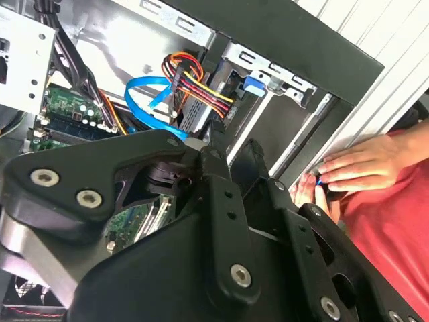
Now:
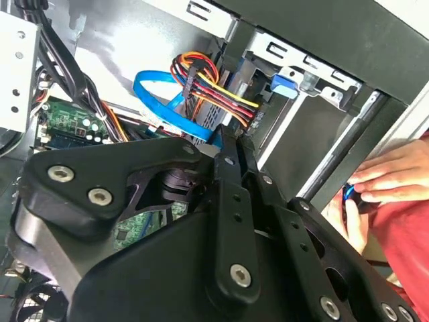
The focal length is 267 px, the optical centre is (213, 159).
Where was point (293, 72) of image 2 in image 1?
[262, 75]
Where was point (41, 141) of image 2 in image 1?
[41, 123]
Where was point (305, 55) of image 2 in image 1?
[270, 62]
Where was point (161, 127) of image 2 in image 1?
[152, 114]
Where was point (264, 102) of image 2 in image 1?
[237, 99]
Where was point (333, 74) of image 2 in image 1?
[293, 78]
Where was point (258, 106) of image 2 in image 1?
[232, 101]
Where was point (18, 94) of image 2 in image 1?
[35, 83]
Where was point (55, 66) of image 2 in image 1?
[61, 58]
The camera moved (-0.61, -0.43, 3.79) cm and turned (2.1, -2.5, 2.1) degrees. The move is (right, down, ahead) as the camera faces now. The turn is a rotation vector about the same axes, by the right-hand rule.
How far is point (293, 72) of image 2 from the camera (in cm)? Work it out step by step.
In image 1: (262, 75)
Lens distortion: small
With the camera's turn undone = (262, 75) rotated by (-2.1, 2.5, -2.1) degrees = (271, 83)
Shift in x = 271 - 293 = -22 px
Pixels from centre = 271 - 213 = 58 px
Depth = (focal length * move right - pixels from centre * move ahead) / shift = (267 * (-0.61) - 58 * 3.79) / (-22) = (-162.87 - 219.82) / (-22) = -382.69 / (-22) = 17.4 cm
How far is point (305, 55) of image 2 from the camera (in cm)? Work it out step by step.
In image 1: (270, 62)
Lens distortion: small
With the camera's turn undone = (270, 62) rotated by (-2.1, 2.5, -2.1) degrees = (278, 70)
Shift in x = 278 - 305 = -27 px
Pixels from centre = 278 - 213 = 65 px
Depth = (focal length * move right - pixels from centre * move ahead) / shift = (267 * (-0.61) - 65 * 3.79) / (-27) = (-162.87 - 246.35) / (-27) = -409.22 / (-27) = 15.2 cm
